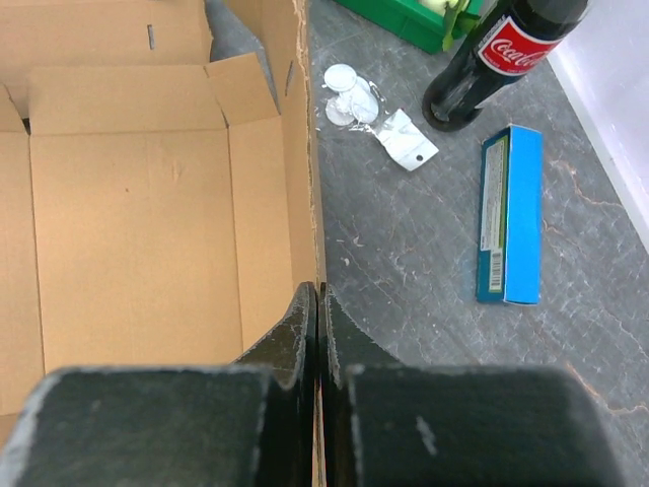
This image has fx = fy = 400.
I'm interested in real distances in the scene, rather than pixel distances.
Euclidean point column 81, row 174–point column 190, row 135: 0.106 metres
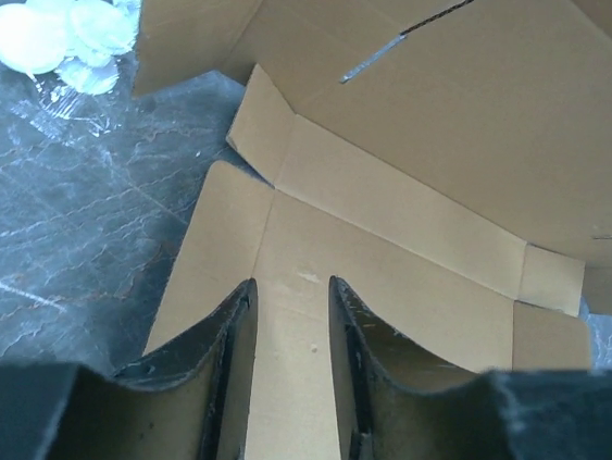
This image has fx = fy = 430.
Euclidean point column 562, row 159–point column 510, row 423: 0.281 metres
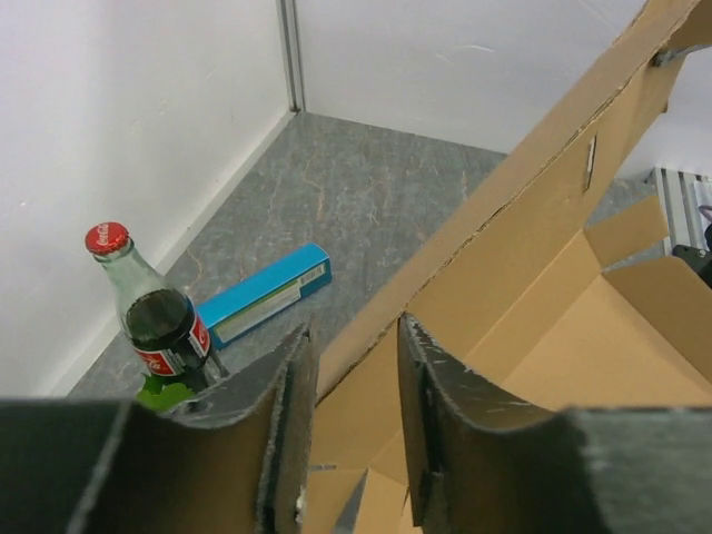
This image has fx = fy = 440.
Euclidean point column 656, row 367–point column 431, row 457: 0.391 metres
